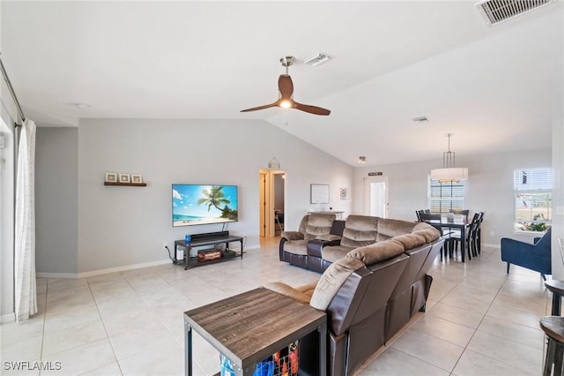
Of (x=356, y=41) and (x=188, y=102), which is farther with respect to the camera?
(x=188, y=102)

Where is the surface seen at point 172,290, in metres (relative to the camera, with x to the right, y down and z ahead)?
(-1.54, 1.44, 3.72)

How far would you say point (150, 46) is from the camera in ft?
7.71

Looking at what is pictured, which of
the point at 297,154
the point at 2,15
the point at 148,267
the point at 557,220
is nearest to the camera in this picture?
the point at 2,15

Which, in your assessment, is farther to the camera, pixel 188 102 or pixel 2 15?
pixel 188 102

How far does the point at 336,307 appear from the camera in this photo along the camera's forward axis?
1.70 m

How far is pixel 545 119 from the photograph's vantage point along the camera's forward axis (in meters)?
4.84

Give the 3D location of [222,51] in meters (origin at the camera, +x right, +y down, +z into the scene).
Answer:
(-0.59, -1.35, 2.62)

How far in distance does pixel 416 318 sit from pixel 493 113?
410cm

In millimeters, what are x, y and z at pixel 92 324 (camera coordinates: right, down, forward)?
(-1969, 1418, 2756)

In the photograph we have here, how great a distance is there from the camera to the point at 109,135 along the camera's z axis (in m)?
4.56

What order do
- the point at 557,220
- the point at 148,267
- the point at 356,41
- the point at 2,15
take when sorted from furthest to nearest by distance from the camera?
1. the point at 148,267
2. the point at 557,220
3. the point at 356,41
4. the point at 2,15

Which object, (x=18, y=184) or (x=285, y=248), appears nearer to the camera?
(x=18, y=184)

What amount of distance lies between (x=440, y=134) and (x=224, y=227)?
532 cm

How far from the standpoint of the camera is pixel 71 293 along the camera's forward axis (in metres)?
3.60

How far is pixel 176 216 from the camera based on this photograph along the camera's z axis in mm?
5109

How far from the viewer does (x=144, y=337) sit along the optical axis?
8.23ft

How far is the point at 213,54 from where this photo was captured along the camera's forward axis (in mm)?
2650

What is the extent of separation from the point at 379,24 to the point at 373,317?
2539 mm

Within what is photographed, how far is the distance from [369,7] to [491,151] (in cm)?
652

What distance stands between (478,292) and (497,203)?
4310mm

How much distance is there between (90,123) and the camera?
14.4 ft

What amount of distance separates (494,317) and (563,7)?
3.14 meters
